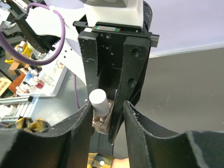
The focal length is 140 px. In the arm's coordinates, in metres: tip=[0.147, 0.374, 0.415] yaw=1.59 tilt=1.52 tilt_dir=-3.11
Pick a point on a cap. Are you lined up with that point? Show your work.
Cap: at (98, 101)
Going straight down, the gripper lands at: (108, 103)
Offset right in the image ≈ -0.002 m
Offset up in the image ≈ -0.010 m
Image right, in the arm's axes = (cos(yaw), sin(yaw)) = (cos(1.59), sin(1.59)) = (-0.019, 1.000)
Image up, in the arm's axes = (-sin(yaw), cos(yaw)) = (-1.000, -0.019)
Move = offset right × image right + offset up × image up = -0.002 × (-0.019, 1.000) + (-0.010) × (-1.000, -0.019) = (0.010, -0.002) m
New position = tip + move = (0.147, 0.374) + (0.010, -0.002) = (0.157, 0.372) m
Distance to move = √(0.010² + (-0.002)²) = 0.010 m
Lined up (within 0.02 m)? 0.010 < 0.02, so yes
